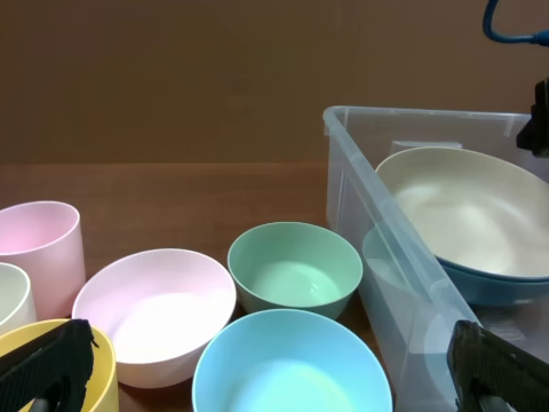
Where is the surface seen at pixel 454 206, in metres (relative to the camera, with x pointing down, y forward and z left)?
(0.001, 0.441, -0.215)

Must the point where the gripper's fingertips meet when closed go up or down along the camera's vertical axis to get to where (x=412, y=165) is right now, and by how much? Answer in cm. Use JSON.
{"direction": "up", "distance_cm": 8.2}

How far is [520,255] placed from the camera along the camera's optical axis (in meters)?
0.37

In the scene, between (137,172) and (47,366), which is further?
(137,172)

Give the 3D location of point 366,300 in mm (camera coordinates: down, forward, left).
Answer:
(85, 332, -82)

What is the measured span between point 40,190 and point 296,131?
38.4cm

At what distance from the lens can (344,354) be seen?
0.26 meters

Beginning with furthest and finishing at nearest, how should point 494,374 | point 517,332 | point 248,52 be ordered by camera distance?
point 248,52 > point 517,332 > point 494,374

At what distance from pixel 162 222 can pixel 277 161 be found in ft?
0.80

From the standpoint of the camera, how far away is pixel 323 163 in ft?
2.07

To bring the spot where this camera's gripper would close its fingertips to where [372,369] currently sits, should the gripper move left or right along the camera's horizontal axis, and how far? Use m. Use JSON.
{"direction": "right", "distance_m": 0.064}

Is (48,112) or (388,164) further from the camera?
(48,112)

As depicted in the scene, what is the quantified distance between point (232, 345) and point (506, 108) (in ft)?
2.07

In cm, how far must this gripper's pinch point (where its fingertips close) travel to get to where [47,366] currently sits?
5.0

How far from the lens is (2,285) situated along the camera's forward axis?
24.5 cm

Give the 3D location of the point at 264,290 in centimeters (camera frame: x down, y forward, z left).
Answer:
(8.1, 35.7, 0.9)

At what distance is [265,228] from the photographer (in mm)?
370

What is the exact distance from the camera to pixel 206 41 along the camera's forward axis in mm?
521

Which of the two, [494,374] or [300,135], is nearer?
[494,374]

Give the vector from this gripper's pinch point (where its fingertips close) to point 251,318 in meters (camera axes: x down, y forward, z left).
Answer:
(0.046, 0.169, 0.015)

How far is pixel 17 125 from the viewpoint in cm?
54.3

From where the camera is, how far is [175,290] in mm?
333

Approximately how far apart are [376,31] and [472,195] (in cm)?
27.8

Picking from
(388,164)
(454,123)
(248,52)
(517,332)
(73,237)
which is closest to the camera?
(73,237)

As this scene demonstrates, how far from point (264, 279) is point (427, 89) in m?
0.43

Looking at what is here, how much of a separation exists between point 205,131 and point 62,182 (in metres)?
0.22

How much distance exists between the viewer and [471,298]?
31.7 cm
